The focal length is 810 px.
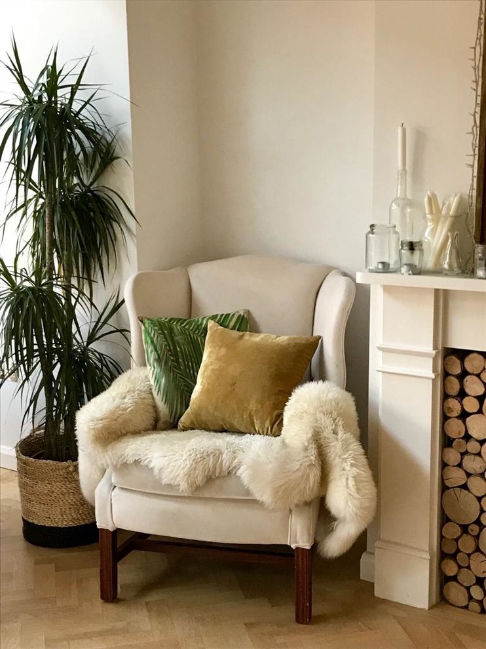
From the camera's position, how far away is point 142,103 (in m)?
3.06

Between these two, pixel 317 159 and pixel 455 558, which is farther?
pixel 317 159

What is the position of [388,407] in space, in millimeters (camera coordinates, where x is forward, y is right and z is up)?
(2559, 460, -263)

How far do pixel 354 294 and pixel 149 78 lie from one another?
116 cm

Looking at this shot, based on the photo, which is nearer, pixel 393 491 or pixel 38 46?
pixel 393 491

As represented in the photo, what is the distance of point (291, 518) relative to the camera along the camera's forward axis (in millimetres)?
2361

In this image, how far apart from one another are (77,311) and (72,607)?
4.00ft

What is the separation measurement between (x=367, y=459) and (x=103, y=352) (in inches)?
48.1

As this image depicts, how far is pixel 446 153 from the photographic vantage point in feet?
7.97

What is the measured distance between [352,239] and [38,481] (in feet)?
4.82

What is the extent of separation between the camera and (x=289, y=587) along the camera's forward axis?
2686 mm

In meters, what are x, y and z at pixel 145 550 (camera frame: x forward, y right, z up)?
(2.63, -0.32, -0.73)

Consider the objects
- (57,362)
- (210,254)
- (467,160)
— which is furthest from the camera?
(210,254)

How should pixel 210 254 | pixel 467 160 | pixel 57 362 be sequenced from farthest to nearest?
pixel 210 254
pixel 57 362
pixel 467 160

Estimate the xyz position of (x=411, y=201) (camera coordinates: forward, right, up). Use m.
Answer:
(2.50, 0.52, 0.38)

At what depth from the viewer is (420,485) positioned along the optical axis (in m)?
2.53

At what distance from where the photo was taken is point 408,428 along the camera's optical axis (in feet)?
8.28

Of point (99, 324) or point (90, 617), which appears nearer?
point (90, 617)

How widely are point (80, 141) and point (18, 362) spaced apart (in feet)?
2.79

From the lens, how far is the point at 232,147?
10.8 feet

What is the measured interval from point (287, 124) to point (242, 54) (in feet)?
1.15

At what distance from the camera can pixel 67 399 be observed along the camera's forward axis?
2.91 m

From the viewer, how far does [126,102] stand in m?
3.02
